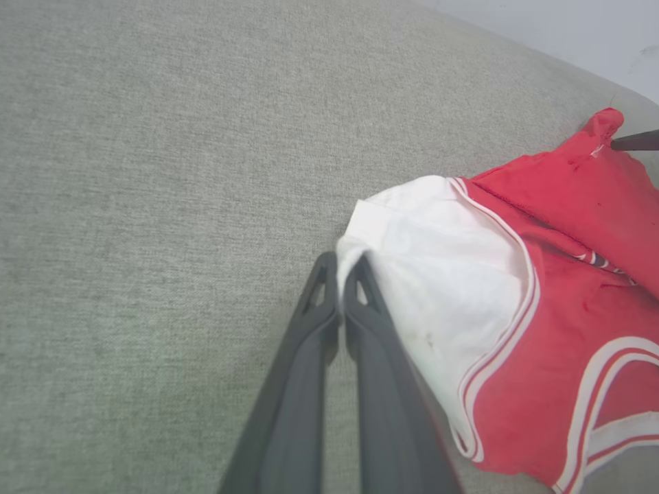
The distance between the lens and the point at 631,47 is 59.6 centimetres.
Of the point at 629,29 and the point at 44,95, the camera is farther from the point at 629,29.
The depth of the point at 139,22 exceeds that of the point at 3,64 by 3.9 centimetres.
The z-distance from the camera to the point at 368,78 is 24.8 centimetres.
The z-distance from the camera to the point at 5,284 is 13.3 centimetres.
